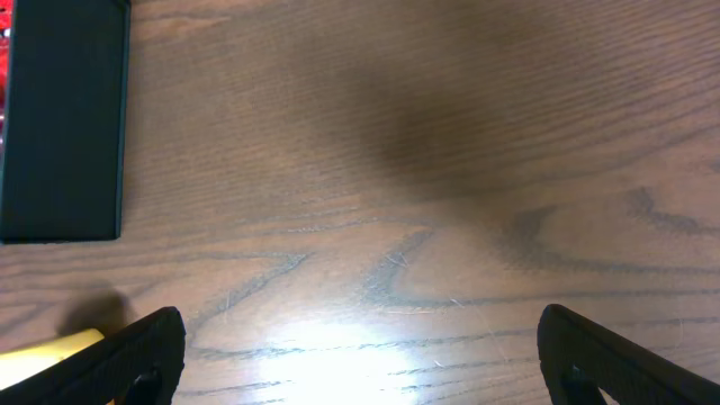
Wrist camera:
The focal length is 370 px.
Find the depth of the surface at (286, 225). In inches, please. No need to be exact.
10 in

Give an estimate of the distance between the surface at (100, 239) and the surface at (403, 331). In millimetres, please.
214 mm

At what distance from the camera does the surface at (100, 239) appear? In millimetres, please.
248 mm

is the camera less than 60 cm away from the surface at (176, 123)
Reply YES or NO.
YES

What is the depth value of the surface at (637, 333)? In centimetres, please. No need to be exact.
22 cm

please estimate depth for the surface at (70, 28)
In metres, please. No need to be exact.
0.23 m

